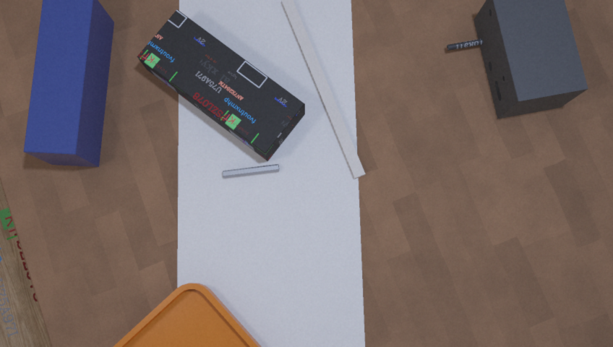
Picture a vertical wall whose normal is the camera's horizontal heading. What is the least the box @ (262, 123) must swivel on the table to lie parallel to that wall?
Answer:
37°
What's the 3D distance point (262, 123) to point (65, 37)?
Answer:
22.1 centimetres
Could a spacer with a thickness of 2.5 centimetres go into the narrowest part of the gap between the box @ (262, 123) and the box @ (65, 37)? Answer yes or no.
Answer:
Yes
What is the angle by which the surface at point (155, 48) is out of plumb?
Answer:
90°
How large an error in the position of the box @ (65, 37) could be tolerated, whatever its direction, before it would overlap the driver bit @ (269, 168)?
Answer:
13.8 centimetres
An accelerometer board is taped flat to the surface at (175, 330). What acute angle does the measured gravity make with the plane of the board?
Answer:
90°
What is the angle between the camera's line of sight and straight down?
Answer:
10°
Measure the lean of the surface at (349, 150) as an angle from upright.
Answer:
90°
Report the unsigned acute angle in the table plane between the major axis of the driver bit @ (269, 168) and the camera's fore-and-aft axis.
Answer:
83°
